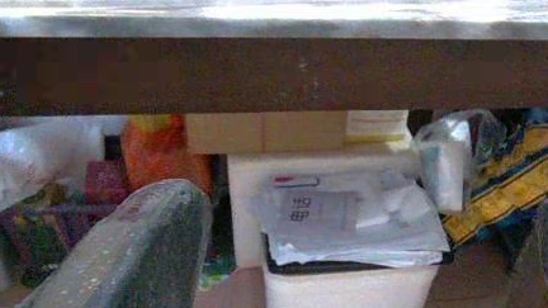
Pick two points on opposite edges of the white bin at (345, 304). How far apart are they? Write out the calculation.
Actual span: about 28.6 cm
Endpoints: (266, 304), (424, 305)
Span in pixels = sqrt((424 - 266)^2 + (305 - 304)^2) = 158 px
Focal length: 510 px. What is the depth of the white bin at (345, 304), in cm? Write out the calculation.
Depth = focal length * actual span / span in pixels = 510 * 28.6 / 158 = 92.3 cm
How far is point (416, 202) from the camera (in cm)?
90.7
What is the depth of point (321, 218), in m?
0.869
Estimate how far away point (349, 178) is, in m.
0.957
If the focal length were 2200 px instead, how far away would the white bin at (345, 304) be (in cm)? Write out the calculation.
Depth = focal length * actual span / span in pixels = 2200 * 28.6 / 158 = 398.2 cm
